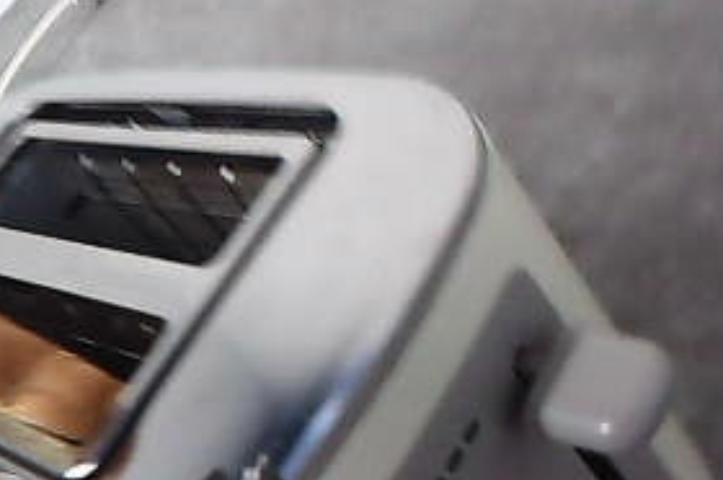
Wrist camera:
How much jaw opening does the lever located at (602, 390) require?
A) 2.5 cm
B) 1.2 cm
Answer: A)
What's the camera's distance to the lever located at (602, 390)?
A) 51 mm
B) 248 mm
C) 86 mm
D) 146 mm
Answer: B)
